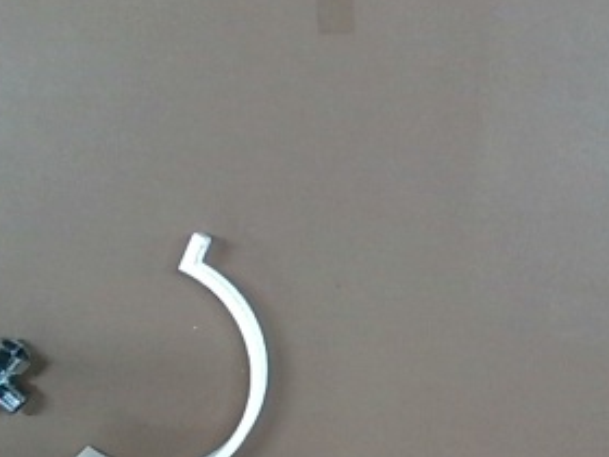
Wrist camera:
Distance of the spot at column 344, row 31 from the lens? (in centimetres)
Its depth is about 55.3 centimeters.
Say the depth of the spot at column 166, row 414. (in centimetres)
Maybe 56.9 centimeters.
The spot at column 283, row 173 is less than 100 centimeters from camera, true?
Yes
